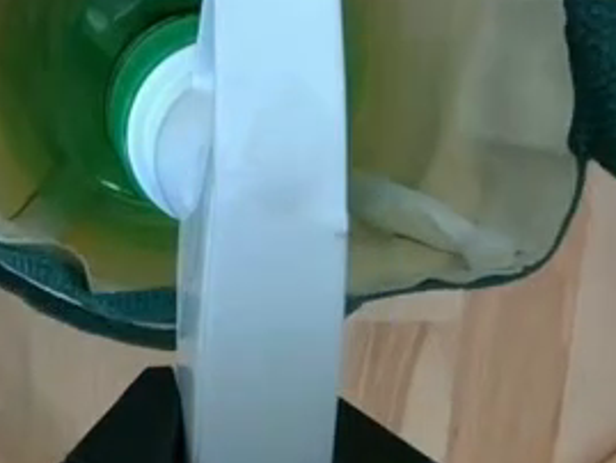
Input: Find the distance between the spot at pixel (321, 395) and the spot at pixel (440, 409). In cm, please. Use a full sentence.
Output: The vector from the spot at pixel (321, 395) to the spot at pixel (440, 409) has a length of 23 cm.
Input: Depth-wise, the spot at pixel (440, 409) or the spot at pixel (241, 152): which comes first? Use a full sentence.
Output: Between the spot at pixel (241, 152) and the spot at pixel (440, 409), the nearer to the camera turns out to be the spot at pixel (241, 152).
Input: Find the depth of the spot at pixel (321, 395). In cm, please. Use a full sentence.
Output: The z-distance from the camera to the spot at pixel (321, 395) is 7 cm.
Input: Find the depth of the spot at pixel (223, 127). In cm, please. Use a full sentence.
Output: In camera coordinates, the spot at pixel (223, 127) has a depth of 7 cm.
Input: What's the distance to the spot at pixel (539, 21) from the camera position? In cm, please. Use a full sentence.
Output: The spot at pixel (539, 21) appears at a camera distance of 12 cm.
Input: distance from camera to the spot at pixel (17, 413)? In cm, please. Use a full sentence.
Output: The spot at pixel (17, 413) has a depth from the camera of 25 cm.
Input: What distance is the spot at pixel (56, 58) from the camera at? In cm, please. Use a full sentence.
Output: Measured from the camera, the spot at pixel (56, 58) is 14 cm away.
